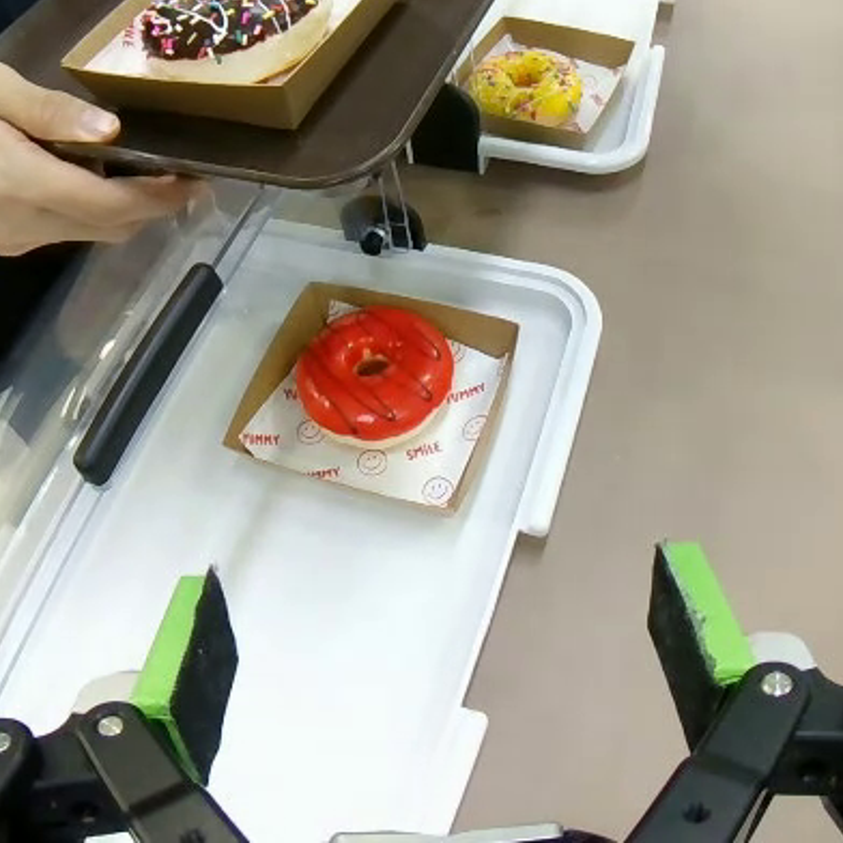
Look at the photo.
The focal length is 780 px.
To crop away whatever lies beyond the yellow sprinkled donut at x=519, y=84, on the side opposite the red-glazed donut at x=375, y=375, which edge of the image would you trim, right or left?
right
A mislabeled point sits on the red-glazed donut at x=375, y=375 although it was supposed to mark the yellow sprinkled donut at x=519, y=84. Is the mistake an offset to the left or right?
left
